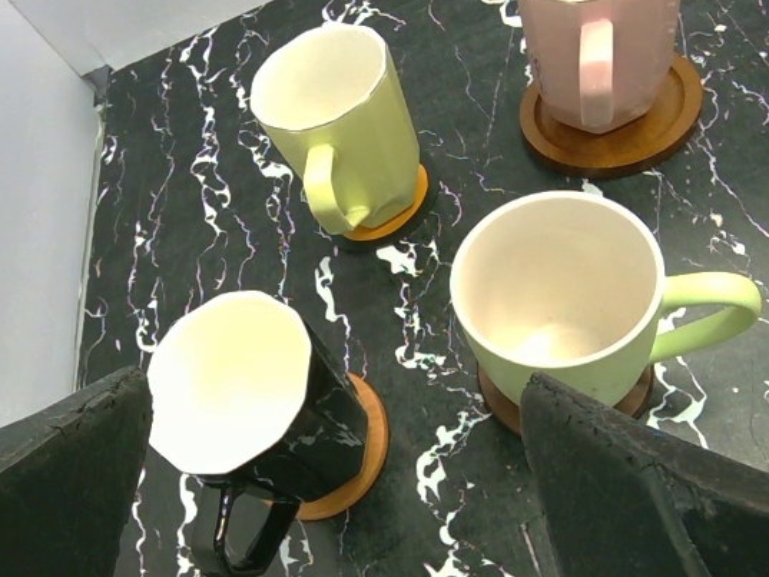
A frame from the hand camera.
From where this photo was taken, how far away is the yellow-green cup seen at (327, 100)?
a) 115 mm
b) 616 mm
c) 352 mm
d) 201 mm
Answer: c
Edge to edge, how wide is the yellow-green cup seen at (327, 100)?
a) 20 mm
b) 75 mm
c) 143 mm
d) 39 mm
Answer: b
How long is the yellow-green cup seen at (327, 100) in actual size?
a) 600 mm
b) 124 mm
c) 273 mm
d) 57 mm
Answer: b
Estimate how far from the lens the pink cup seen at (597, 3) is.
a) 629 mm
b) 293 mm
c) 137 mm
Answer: b
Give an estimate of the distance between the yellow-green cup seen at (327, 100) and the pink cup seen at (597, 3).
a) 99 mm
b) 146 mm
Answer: b
